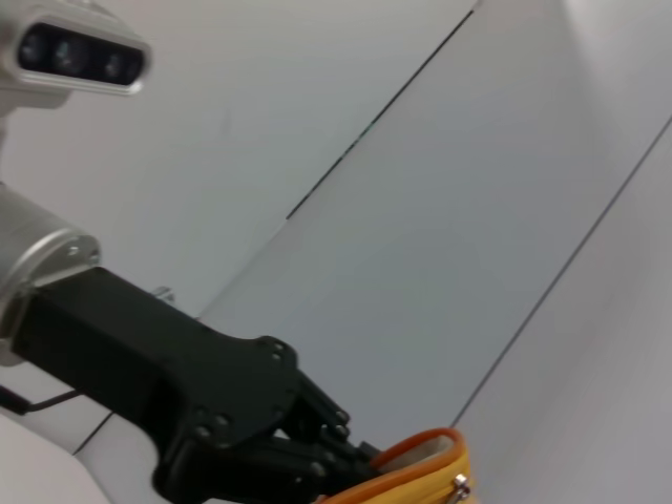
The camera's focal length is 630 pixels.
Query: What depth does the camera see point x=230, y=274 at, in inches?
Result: I'd estimate 34.8 inches.
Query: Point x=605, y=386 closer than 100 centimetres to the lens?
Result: Yes
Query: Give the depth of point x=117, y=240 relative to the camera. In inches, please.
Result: It's roughly 30.3 inches from the lens.
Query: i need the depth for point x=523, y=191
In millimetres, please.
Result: Approximately 740 millimetres.
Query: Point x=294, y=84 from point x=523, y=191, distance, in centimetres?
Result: Somewhere around 33.8 centimetres.
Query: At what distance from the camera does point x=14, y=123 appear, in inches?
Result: Somewhere near 26.1 inches.
